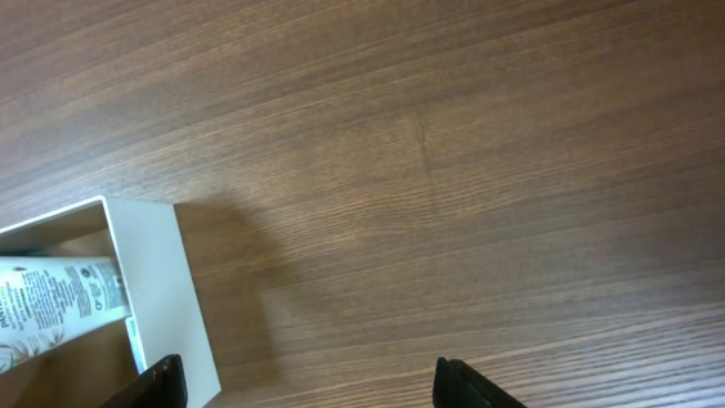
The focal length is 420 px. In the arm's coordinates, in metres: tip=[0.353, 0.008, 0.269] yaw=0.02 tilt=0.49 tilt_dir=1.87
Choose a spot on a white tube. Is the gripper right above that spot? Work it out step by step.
White tube: pixel (3, 308)
Spot straight below the gripper: (367, 274)
Offset right in the picture ≈ -0.201 m
Offset up in the picture ≈ -0.010 m
Picture right, in the arm's axes = (cos(yaw), sin(yaw)) = (cos(0.02), sin(0.02)) = (1.000, 0.020)
Picture up, in the arm's axes = (-sin(yaw), cos(yaw)) = (-0.020, 1.000)
Move = offset right * picture right + offset up * picture up = -0.201 * (1.000, 0.020) + (-0.010) * (-0.020, 1.000) = (-0.201, -0.014) m
Goal = tip + move = (0.353, 0.008) + (-0.201, -0.014) = (0.152, -0.006) m
Length of the move = sqrt((-0.201)^2 + (-0.014)^2) = 0.201 m
Lined up (within 0.02 m)? 0.201 >= 0.02, so no
